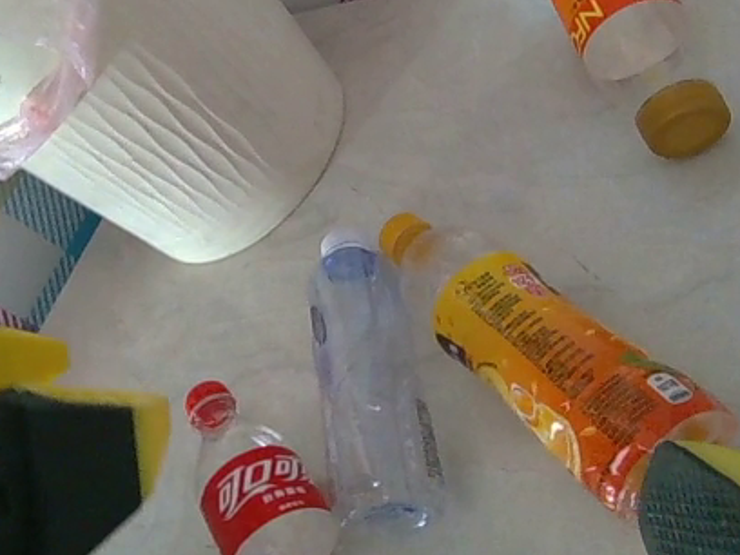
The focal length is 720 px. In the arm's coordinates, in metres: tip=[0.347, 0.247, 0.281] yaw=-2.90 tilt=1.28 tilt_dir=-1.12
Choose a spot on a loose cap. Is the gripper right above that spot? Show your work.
Loose cap: pixel (684, 116)
Going straight down, the gripper lands: below the image
Error right in the image ≈ 0.085 m
Error up in the image ≈ 0.237 m
Image right, in the arm's axes = (cos(yaw), sin(yaw)) = (cos(-2.90), sin(-2.90)) = (-0.971, -0.239)
Image up, in the arm's axes = (-sin(yaw), cos(yaw)) = (0.239, -0.971)
Move = error right × image right + error up × image up = 0.085 × (-0.971, -0.239) + 0.237 × (0.239, -0.971) = (-0.026, -0.250) m
New position = tip + move = (0.347, 0.247) + (-0.026, -0.250) = (0.321, -0.003) m
Length of the move = √((-0.026)² + (-0.250)²) = 0.251 m
Lined up (within 0.02 m)? 0.251 ≥ 0.02, so no
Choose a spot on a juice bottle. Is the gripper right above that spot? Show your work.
Juice bottle: pixel (557, 367)
Going straight down, the gripper lands: below the image
Error right in the image ≈ -0.007 m
Error up in the image ≈ 0.119 m
Image right, in the arm's axes = (cos(yaw), sin(yaw)) = (cos(-2.90), sin(-2.90)) = (-0.971, -0.239)
Image up, in the arm's axes = (-sin(yaw), cos(yaw)) = (0.239, -0.971)
Move = error right × image right + error up × image up = -0.007 × (-0.971, -0.239) + 0.119 × (0.239, -0.971) = (0.035, -0.114) m
New position = tip + move = (0.347, 0.247) + (0.035, -0.114) = (0.382, 0.133) m
Length of the move = √(0.035² + (-0.114)²) = 0.119 m
Lined up (within 0.02 m)? 0.119 ≥ 0.02, so no
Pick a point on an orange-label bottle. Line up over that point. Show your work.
Orange-label bottle: pixel (612, 4)
Going straight down, the gripper lands: below the image
Error right in the image ≈ 0.081 m
Error up in the image ≈ 0.314 m
Image right, in the arm's axes = (cos(yaw), sin(yaw)) = (cos(-2.90), sin(-2.90)) = (-0.971, -0.239)
Image up, in the arm's axes = (-sin(yaw), cos(yaw)) = (0.239, -0.971)
Move = error right × image right + error up × image up = 0.081 × (-0.971, -0.239) + 0.314 × (0.239, -0.971) = (-0.004, -0.324) m
New position = tip + move = (0.347, 0.247) + (-0.004, -0.324) = (0.343, -0.077) m
Length of the move = √((-0.004)² + (-0.324)²) = 0.324 m
Lined up before moving (within 0.02 m)? 0.324 ≥ 0.02, so no
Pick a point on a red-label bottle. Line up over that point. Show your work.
Red-label bottle: pixel (258, 506)
Going straight down, the gripper lands: below the image
Error right in the image ≈ -0.168 m
Error up in the image ≈ 0.101 m
Image right, in the arm's axes = (cos(yaw), sin(yaw)) = (cos(-2.90), sin(-2.90)) = (-0.971, -0.239)
Image up, in the arm's axes = (-sin(yaw), cos(yaw)) = (0.239, -0.971)
Move = error right × image right + error up × image up = -0.168 × (-0.971, -0.239) + 0.101 × (0.239, -0.971) = (0.187, -0.058) m
New position = tip + move = (0.347, 0.247) + (0.187, -0.058) = (0.534, 0.189) m
Length of the move = √(0.187² + (-0.058)²) = 0.196 m
Lined up before moving (within 0.02 m)? 0.196 ≥ 0.02, so no
